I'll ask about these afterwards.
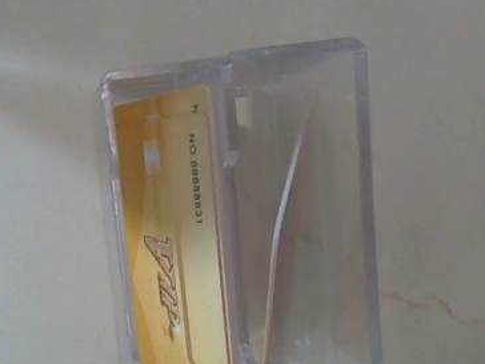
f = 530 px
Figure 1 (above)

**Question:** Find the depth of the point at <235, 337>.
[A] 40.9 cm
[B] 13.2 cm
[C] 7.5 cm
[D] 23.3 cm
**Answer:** B

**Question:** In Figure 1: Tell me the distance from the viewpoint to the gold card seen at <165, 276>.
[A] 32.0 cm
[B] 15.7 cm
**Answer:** B

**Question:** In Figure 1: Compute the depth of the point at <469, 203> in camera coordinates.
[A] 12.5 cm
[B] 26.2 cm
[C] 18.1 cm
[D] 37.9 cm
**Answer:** C

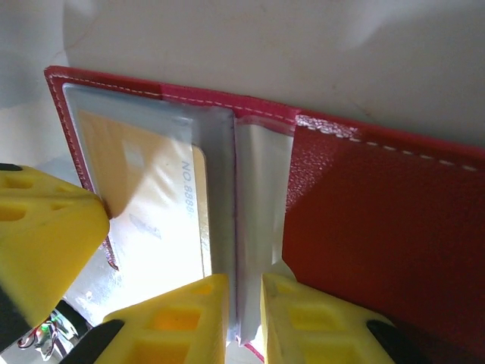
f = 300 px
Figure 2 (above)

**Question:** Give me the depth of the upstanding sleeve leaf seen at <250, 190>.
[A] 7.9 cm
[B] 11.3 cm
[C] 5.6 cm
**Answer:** A

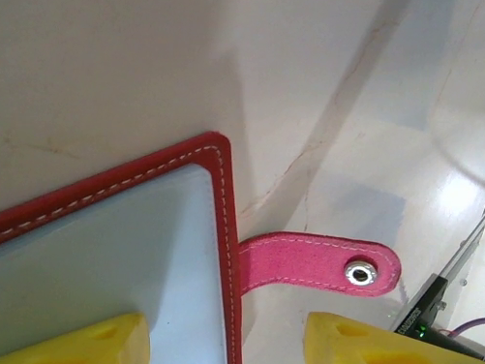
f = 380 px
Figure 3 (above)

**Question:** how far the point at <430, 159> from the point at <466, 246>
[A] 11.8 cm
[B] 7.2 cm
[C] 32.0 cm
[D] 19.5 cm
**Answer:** C

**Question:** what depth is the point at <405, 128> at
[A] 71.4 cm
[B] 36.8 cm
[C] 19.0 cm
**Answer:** C

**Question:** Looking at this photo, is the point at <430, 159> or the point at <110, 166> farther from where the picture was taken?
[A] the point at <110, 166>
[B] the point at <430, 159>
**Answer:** B

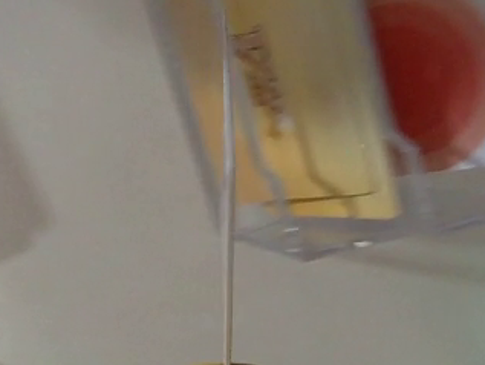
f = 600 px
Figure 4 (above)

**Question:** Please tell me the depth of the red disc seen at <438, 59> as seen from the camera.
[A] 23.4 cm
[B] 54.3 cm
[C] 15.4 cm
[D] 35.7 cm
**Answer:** C

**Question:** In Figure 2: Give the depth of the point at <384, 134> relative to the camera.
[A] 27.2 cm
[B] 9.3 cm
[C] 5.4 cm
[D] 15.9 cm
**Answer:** C

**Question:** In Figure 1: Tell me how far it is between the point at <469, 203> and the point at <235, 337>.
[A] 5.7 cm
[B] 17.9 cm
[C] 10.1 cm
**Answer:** C

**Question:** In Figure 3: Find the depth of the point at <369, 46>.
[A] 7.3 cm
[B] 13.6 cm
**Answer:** B

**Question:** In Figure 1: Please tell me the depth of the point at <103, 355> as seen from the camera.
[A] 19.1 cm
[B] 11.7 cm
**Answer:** A

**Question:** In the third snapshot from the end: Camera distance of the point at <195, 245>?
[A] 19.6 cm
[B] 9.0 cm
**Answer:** B

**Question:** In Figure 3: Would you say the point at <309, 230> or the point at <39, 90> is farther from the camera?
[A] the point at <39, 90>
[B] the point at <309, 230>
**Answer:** B

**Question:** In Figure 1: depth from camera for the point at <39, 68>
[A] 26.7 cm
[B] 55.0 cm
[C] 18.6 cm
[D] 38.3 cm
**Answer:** C

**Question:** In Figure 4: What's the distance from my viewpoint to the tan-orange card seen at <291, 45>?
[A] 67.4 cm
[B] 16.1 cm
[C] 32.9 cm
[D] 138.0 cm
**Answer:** B

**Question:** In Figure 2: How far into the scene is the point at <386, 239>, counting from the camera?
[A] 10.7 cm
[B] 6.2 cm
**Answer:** B

